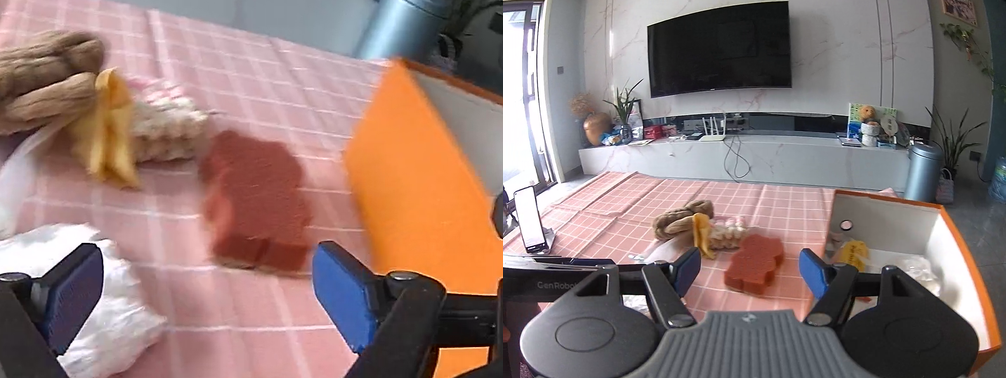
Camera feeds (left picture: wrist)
Prompt: How much jaw opening does the red-brown sponge located at (x=255, y=204) require? Roughly is fine.
Response: 74 mm

Prompt: What's the depth of the orange box located at (x=409, y=179) in this frame? Roughly is fine.
Response: 365 mm

